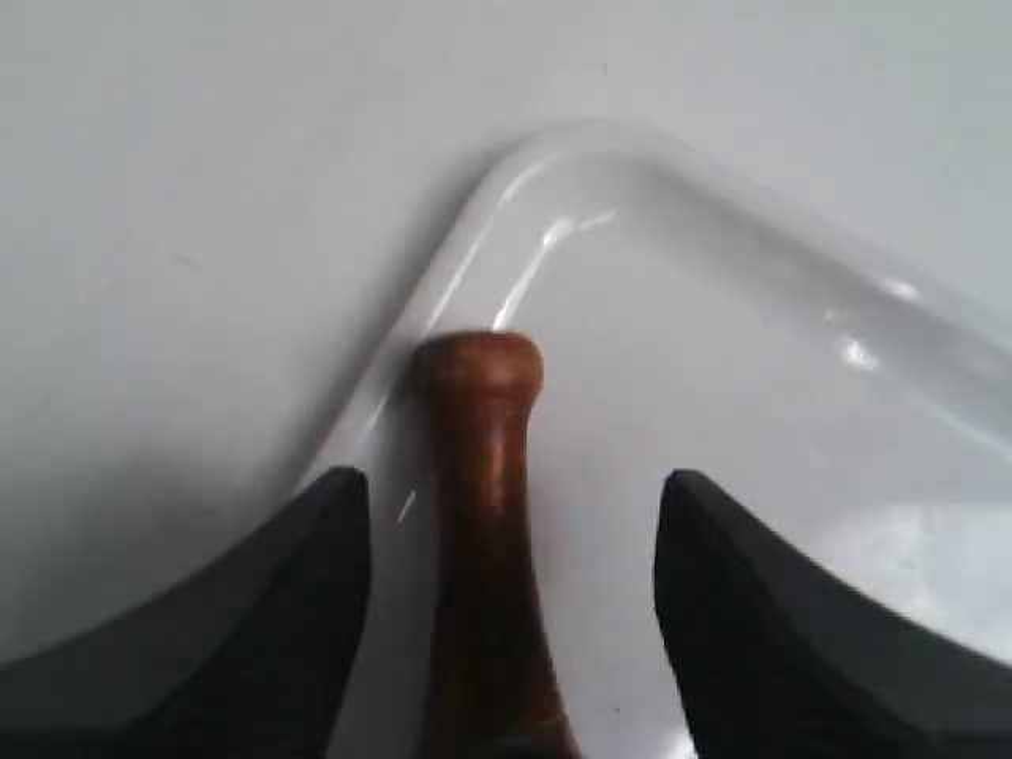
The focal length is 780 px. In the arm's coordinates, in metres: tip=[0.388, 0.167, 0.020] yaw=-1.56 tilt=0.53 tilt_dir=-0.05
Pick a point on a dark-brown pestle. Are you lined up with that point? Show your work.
Dark-brown pestle: pixel (484, 536)
Going straight down, the gripper lands at: (511, 562)
Gap right in the picture ~ -0.004 m
Gap up in the picture ~ 0.004 m
Picture right, in the arm's axes = (cos(yaw), sin(yaw)) = (cos(-1.56), sin(-1.56)) = (0.011, -1.000)
Picture up, in the arm's axes = (-sin(yaw), cos(yaw)) = (1.000, 0.011)
Move = gap right * picture right + gap up * picture up = -0.004 * (0.011, -1.000) + 0.004 * (1.000, 0.011) = (0.004, 0.004) m
Target = tip + move = (0.388, 0.167) + (0.004, 0.004) = (0.392, 0.171) m
Length of the move = sqrt(0.004**2 + 0.004**2) = 0.006 m
Lined up (within 0.02 m)? 0.006 < 0.02, so yes
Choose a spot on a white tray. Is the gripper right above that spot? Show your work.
White tray: pixel (743, 317)
Going straight down, the gripper lands at: (511, 562)
Gap right in the picture ~ 0.050 m
Gap up in the picture ~ 0.047 m
Picture right, in the arm's axes = (cos(yaw), sin(yaw)) = (cos(-1.56), sin(-1.56)) = (0.011, -1.000)
Picture up, in the arm's axes = (-sin(yaw), cos(yaw)) = (1.000, 0.011)
Move = gap right * picture right + gap up * picture up = 0.050 * (0.011, -1.000) + 0.047 * (1.000, 0.011) = (0.048, -0.049) m
Target = tip + move = (0.388, 0.167) + (0.048, -0.049) = (0.436, 0.118) m
Length of the move = sqrt(0.048**2 + (-0.049)**2) = 0.069 m
Lined up (within 0.02 m)? 0.069 >= 0.02, so no
